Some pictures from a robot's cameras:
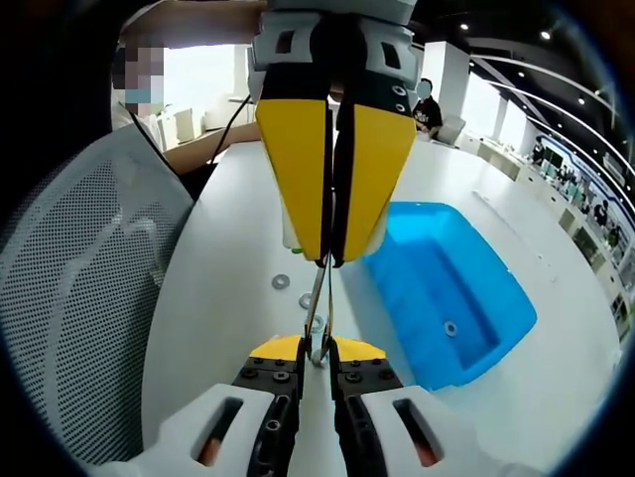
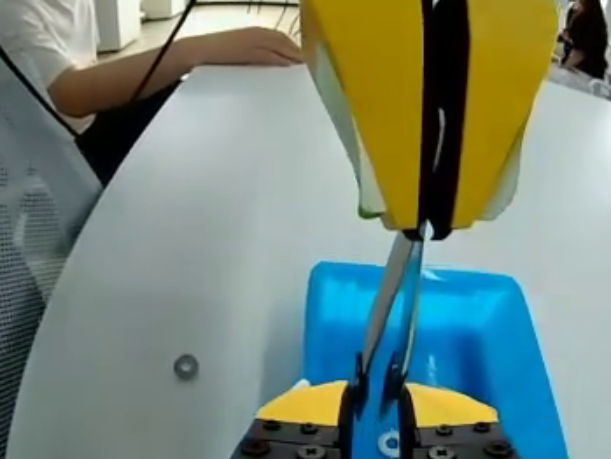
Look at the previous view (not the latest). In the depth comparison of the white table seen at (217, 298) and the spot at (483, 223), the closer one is the white table seen at (217, 298).
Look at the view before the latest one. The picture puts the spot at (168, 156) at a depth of 412 mm.
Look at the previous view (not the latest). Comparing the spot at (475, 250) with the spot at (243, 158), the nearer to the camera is the spot at (475, 250).
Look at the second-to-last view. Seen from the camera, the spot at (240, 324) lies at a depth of 145 mm.
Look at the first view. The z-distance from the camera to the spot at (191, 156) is 435 mm.
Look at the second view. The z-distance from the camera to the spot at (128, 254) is 261 mm.
